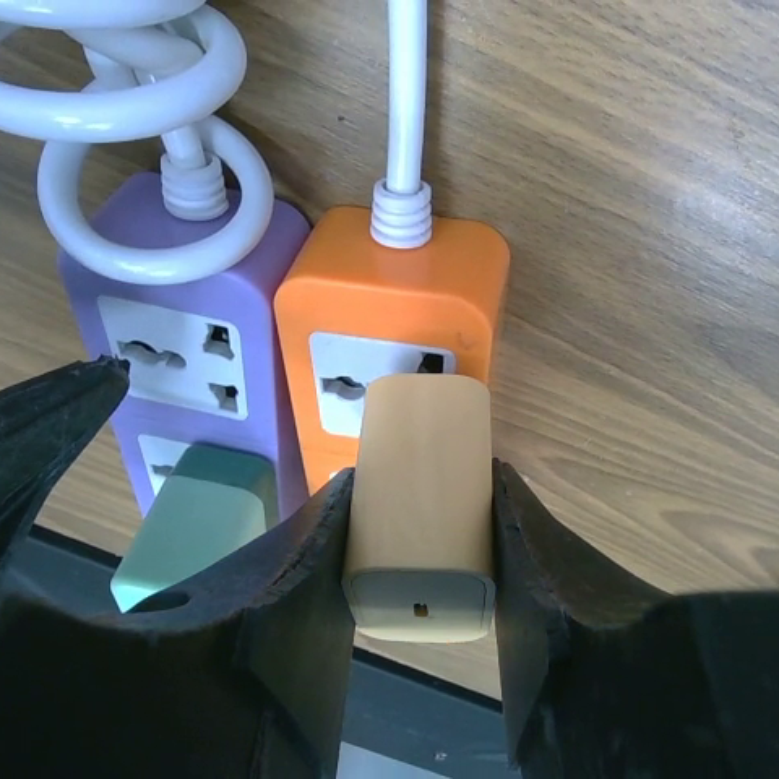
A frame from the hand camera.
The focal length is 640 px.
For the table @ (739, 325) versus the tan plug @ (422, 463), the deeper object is the table.
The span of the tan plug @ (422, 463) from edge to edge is 1.0 inches.
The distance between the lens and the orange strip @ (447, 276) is 5.5 inches.
